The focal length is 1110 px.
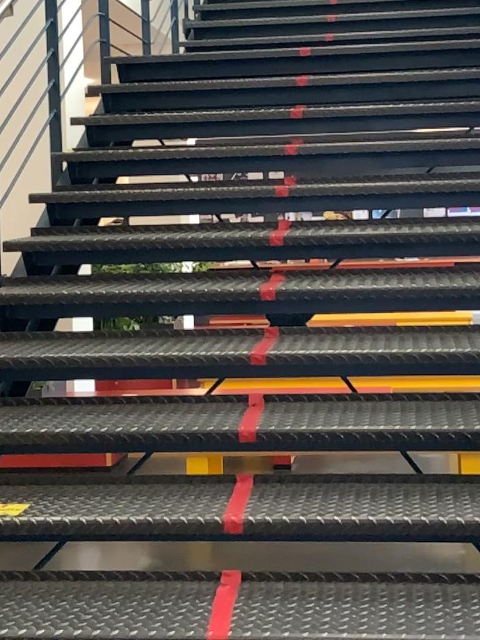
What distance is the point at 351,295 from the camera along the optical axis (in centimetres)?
373

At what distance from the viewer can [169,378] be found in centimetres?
353

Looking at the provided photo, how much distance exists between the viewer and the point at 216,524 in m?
3.04

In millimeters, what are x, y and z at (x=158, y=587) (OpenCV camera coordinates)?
(-199, 658, 2840)

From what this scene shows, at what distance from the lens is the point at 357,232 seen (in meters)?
4.09

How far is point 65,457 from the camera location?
10.9 ft

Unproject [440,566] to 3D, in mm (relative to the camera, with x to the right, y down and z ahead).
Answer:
(506, 617, 2843)

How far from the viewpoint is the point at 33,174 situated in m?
4.43

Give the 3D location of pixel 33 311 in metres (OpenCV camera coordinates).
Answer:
(-0.71, -0.03, 3.85)

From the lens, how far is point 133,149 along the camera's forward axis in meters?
4.68

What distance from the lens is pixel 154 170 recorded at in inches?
179

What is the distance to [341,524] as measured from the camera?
9.87 feet
